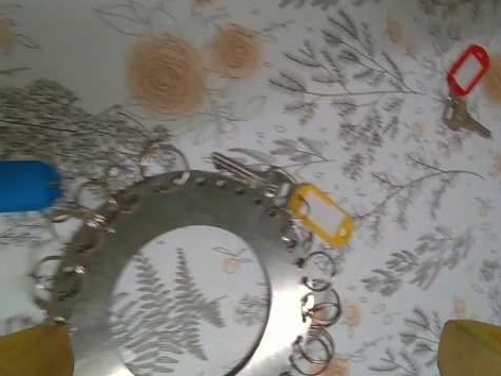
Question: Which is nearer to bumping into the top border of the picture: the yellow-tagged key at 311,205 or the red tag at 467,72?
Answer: The red tag.

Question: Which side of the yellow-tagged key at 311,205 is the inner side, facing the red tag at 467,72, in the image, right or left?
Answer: Right.

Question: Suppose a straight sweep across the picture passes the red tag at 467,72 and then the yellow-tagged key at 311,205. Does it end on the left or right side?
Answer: Left.

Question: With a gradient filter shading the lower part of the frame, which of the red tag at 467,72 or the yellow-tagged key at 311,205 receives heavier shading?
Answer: The yellow-tagged key.

